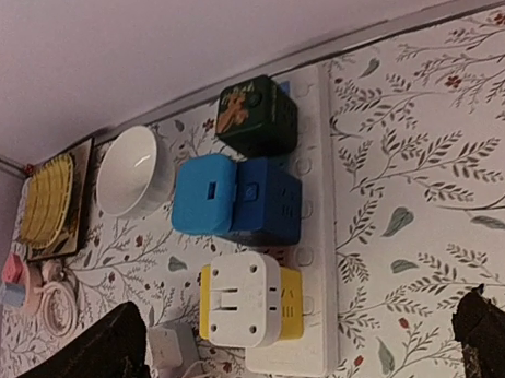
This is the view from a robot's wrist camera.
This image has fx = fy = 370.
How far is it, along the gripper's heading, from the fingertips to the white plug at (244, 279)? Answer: around 10.6 cm
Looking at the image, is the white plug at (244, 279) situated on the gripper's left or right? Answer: left
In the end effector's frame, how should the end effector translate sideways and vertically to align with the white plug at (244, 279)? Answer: left: 3.4 cm and down: 9.5 cm
